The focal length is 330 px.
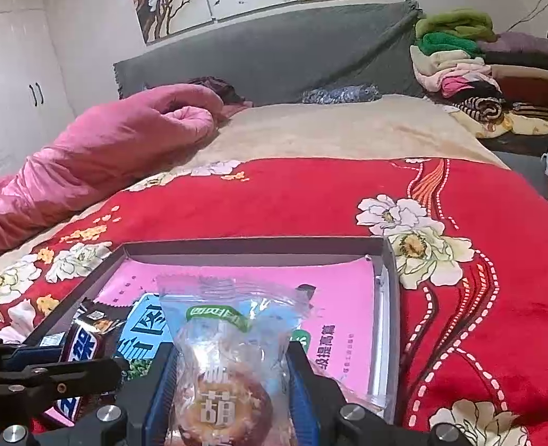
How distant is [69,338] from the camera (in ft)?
0.477

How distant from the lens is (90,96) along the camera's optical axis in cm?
239.0

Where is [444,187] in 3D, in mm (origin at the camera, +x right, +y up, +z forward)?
(259, 60, 444)

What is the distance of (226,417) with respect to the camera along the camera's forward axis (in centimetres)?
7.4

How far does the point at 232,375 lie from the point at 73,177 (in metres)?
0.800

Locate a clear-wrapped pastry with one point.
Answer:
(228, 400)

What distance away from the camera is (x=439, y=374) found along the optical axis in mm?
158

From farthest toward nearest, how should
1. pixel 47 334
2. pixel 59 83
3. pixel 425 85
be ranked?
1. pixel 59 83
2. pixel 425 85
3. pixel 47 334

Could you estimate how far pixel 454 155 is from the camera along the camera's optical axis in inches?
23.29

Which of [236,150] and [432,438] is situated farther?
[236,150]

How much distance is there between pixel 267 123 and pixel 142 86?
1.441 m

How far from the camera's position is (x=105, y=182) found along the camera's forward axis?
29.89 inches

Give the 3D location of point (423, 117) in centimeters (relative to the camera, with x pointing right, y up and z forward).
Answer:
(50.9, 36.3, 97.9)

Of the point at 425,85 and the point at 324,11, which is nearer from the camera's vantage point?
the point at 425,85

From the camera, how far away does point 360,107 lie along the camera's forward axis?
1.320 m

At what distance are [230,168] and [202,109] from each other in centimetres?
68.9

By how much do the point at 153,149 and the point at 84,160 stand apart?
0.198 m

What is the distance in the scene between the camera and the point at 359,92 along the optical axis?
1.567m
